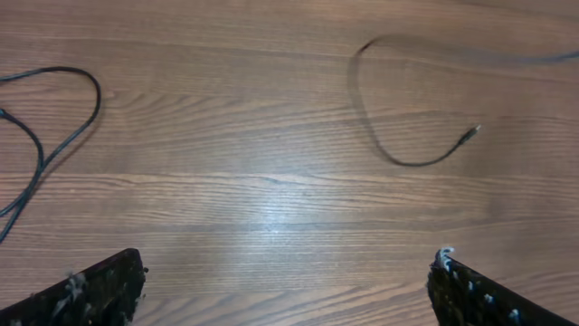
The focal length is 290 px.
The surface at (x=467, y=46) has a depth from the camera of 58cm.
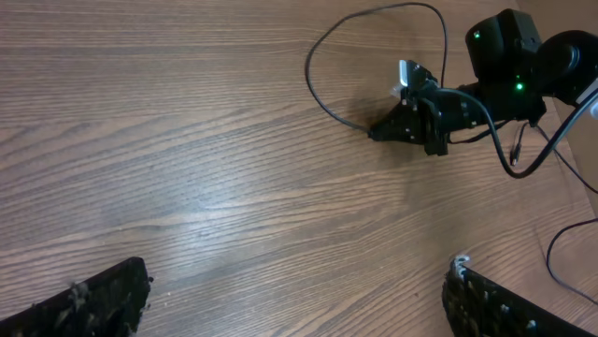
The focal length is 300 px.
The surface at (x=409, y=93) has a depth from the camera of 37cm.
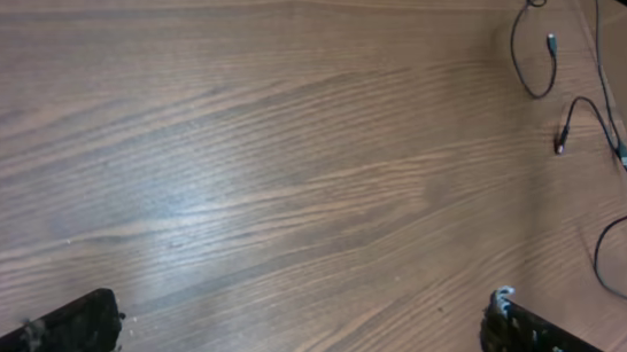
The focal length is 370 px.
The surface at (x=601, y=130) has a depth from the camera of 70cm.
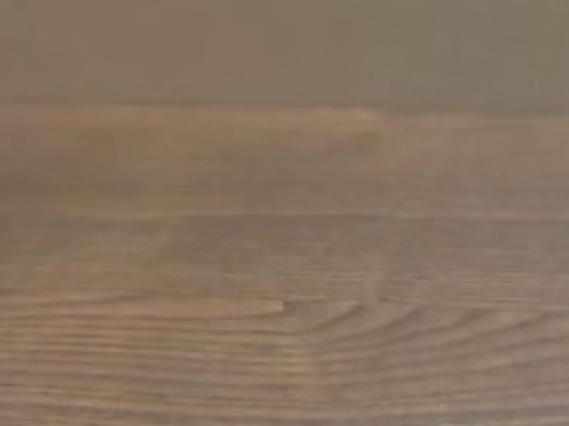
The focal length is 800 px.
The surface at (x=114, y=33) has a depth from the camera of 64cm.
